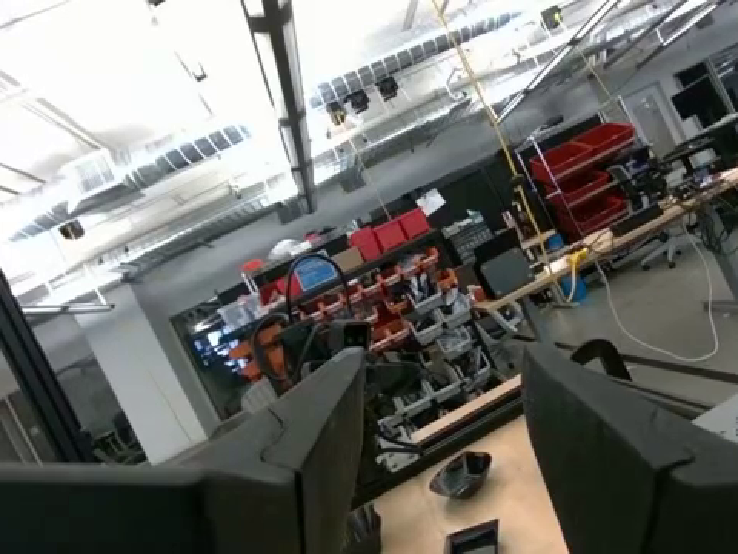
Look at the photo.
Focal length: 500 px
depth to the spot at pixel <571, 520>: 0.08m.
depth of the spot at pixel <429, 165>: 5.19m.
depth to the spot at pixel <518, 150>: 5.25m.
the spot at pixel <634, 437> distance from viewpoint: 0.06m.
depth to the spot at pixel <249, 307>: 3.06m.
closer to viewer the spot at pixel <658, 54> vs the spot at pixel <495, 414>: The spot at pixel <495, 414>.
